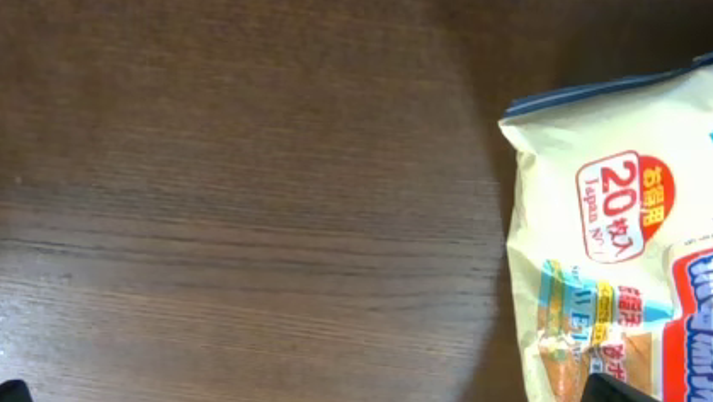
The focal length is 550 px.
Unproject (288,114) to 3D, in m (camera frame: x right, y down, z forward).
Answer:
(-0.026, -0.032, 0.209)

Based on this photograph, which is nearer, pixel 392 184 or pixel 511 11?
pixel 511 11

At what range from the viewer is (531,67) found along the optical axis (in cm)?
20.6

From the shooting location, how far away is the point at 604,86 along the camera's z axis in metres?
0.179

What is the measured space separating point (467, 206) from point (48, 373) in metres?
0.205

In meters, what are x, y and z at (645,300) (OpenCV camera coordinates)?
(0.104, 0.036, 0.206)

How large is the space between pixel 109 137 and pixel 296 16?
0.086m

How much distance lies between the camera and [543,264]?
0.711 feet

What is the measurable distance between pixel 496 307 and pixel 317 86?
121 millimetres

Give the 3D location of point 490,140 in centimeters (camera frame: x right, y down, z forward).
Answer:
(5.1, -2.3, 21.6)

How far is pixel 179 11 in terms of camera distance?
19.4 centimetres

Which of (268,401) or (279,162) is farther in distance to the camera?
(268,401)

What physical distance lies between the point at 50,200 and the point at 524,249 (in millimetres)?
191

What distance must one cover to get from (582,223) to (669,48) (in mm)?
73

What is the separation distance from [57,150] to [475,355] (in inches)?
7.76

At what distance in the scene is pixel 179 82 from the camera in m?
0.202

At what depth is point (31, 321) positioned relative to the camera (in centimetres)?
23.5

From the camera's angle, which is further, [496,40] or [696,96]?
[496,40]

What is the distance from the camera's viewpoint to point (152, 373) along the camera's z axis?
248 mm

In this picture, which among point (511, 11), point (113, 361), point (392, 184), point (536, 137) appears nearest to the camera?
point (536, 137)

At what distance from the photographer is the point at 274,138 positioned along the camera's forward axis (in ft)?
0.694

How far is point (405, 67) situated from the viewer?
205 mm

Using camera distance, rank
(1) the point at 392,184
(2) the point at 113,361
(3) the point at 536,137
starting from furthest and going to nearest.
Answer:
1. (2) the point at 113,361
2. (1) the point at 392,184
3. (3) the point at 536,137
